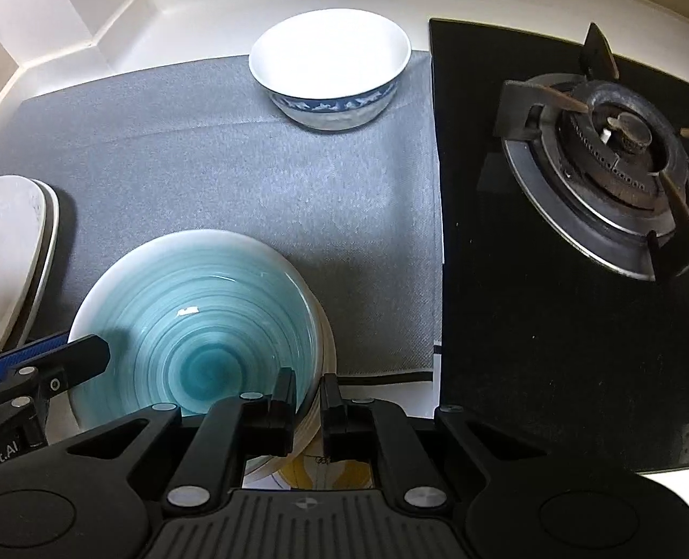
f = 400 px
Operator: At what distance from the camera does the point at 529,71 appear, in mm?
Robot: Approx. 316 mm.
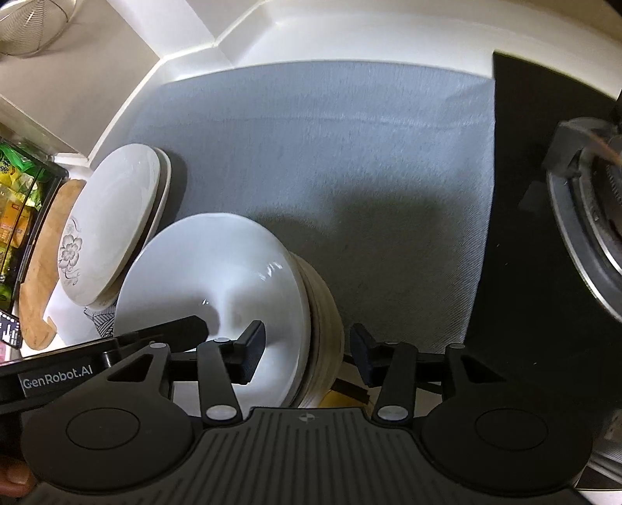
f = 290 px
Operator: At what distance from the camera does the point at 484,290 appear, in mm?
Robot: Approx. 170 mm.
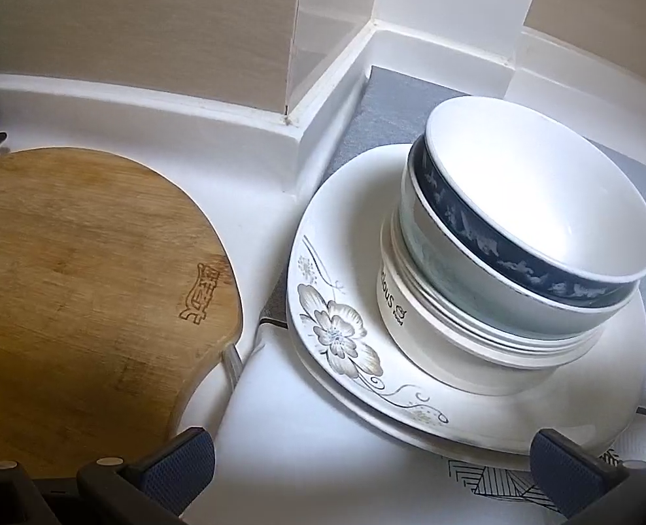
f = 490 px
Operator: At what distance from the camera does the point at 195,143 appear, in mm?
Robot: Approx. 339 mm.
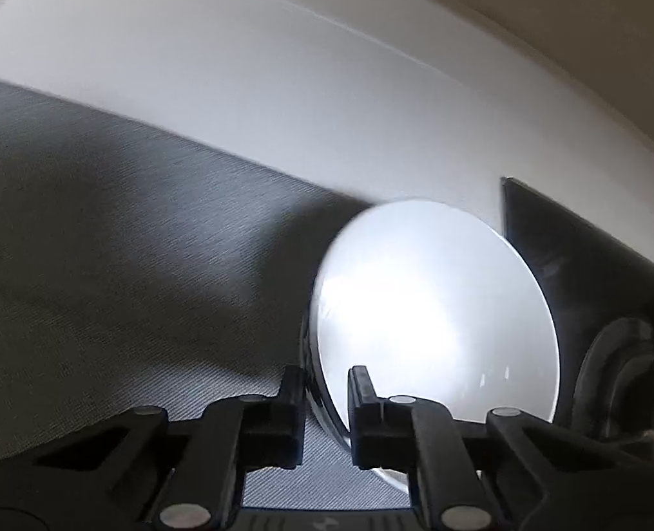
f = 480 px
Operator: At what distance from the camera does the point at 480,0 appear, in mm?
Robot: Approx. 289 mm.
